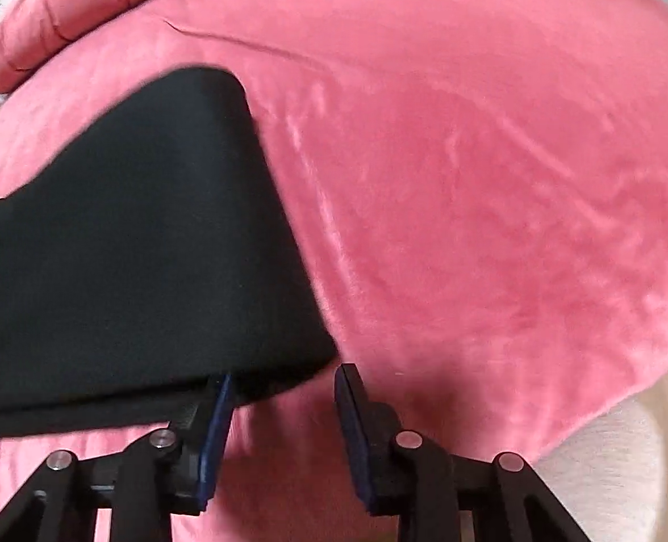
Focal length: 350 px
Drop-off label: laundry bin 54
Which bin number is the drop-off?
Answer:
The drop-off is laundry bin 54.
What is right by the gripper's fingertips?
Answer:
Folded black fabric
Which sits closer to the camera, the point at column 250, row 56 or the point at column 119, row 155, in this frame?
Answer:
the point at column 119, row 155
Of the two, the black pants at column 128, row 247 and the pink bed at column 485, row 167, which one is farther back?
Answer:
the pink bed
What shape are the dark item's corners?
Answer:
The corners in view are rounded.
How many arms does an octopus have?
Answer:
An octopus has eight arms.
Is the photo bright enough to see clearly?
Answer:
Yes, the scene is well lit, though the image is a little soft.
